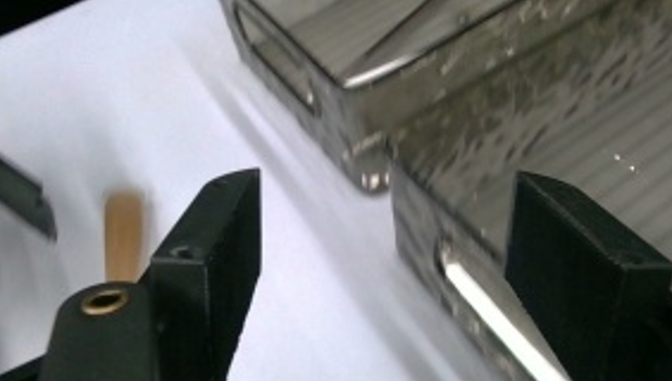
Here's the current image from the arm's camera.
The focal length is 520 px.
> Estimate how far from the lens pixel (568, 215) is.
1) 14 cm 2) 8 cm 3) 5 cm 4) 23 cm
2)
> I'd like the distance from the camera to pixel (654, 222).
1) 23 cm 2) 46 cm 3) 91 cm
1)
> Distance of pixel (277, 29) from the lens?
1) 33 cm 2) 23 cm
2)
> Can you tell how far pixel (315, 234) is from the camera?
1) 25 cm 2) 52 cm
1)
